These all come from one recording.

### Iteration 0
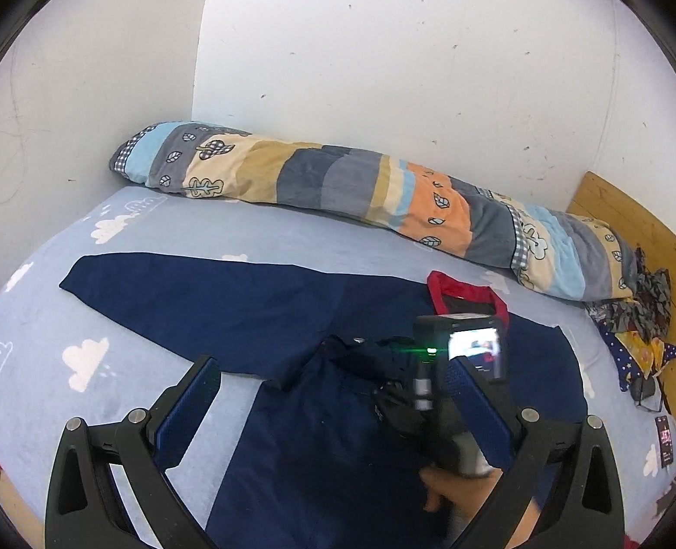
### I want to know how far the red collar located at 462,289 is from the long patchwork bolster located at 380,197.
Looks like 267 millimetres.

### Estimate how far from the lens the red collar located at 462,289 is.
Around 501 millimetres.


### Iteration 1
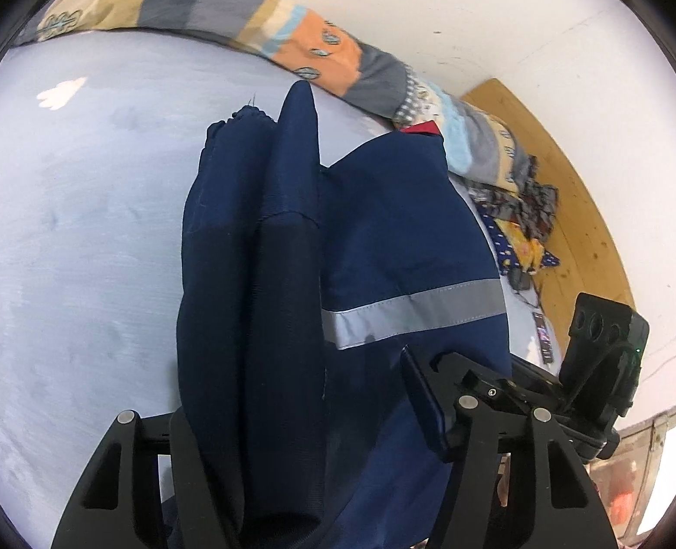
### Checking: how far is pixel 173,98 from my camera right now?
Looks like 239 millimetres.

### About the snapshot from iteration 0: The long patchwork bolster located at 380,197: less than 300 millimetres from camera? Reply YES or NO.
NO

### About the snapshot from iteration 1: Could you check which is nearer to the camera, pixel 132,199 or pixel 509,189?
Looks like pixel 132,199.

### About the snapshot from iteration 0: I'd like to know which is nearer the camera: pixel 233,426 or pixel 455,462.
pixel 455,462

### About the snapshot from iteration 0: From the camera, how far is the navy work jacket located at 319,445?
I'd estimate 243 millimetres.

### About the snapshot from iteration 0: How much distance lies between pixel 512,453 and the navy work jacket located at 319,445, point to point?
About 241 millimetres apart.

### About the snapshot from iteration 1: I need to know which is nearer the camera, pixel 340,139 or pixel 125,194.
The closer one is pixel 125,194.

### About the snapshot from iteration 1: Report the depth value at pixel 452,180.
705 millimetres or so.

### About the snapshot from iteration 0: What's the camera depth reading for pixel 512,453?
Somewhere near 53 millimetres.

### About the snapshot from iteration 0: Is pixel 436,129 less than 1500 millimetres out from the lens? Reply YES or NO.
YES

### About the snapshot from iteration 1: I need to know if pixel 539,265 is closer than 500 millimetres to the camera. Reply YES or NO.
NO

